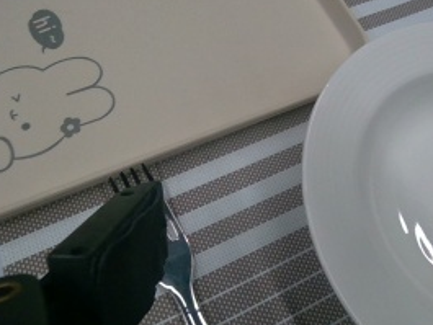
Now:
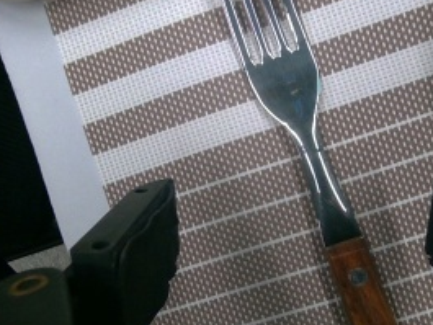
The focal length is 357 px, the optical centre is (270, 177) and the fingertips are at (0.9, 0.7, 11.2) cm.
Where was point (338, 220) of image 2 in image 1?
out of view
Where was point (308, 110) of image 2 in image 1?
[186, 279]
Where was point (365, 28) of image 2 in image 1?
[213, 224]
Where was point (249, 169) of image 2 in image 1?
out of view
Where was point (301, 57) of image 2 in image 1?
[180, 244]
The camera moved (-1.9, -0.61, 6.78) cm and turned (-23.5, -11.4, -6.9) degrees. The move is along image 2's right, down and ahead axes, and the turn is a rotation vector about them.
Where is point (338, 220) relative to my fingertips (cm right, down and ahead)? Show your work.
In image 1: out of view, so can't triangulate
Depth ≈ 12.1 cm
Right of the camera = (x − centre x) × depth ÷ focal length = (338 − 270) × 12.1 ÷ 357 = 2.3 cm
Down from the camera = (y − centre y) × depth ÷ focal length = (220 − 177) × 12.1 ÷ 357 = 1.5 cm
Offset = (right, down, depth) − fingertips = (2.3, 1.5, 12.1) − (0.9, 0.7, 11.2) = (1.4, 0.8, 0.9) cm
Between the fingers? maybe
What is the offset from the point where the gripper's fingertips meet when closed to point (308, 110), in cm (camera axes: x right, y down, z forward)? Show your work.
In image 1: (186, 279)
Lens distortion: small
Without the rotation = (186, 279) rotated by (23.5, 11.4, 6.9) degrees = (258, 123)
Parallax in x = 258 − 308 = -50 px
Pixels from centre = 258 − 270 = -12 px
Depth = (focal length × move right − pixels from centre × move ahead) ÷ parallax = (357 × (-1.9) − (-12) × 6.78) ÷ (-50) = (-678.3 − (-81.36)) ÷ (-50) = -596.94 ÷ (-50) = 11.9 cm
Right of the camera = (x − centre x) × depth ÷ focal length = (308 − 270) × 11.9 ÷ 357 = 1.3 cm
Down from the camera = (y − centre y) × depth ÷ focal length = (110 − 177) × 11.9 ÷ 357 = -2.2 cm
Offset = (right, down, depth) − fingertips = (1.3, -2.2, 11.9) − (0.9, 0.7, 11.2) = (0.4, -2.9, 0.7) cm
Between the fingers? no
